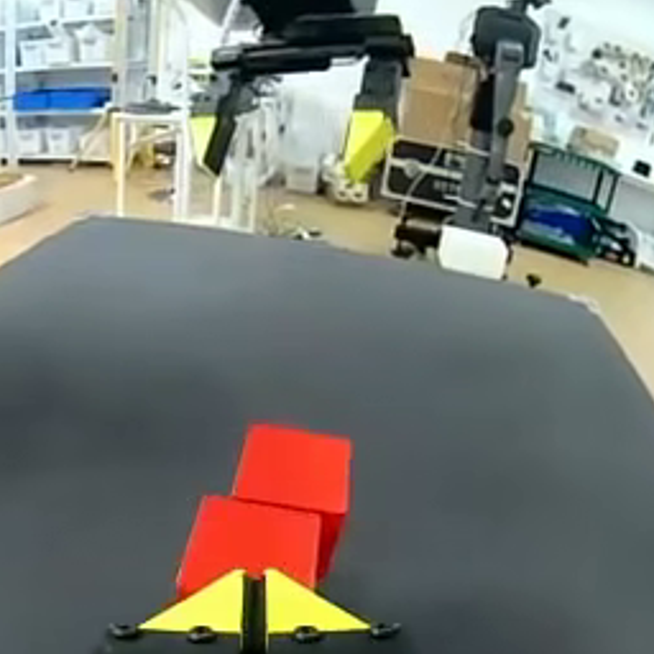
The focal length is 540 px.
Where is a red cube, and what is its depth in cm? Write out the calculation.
Pixel: (295, 468)
Opposite edges: (237, 480), (345, 510)
Size in pixels = √((345 − 237)² + (510 − 480)²) = 112 px
Actual size ≈ 3.0 cm
Distance = focal length × actual size ÷ size in pixels = 540 × 3.0 ÷ 112 = 14.5 cm
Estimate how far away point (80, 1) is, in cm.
337.1
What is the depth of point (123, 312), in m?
0.459
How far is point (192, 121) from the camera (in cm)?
31.3
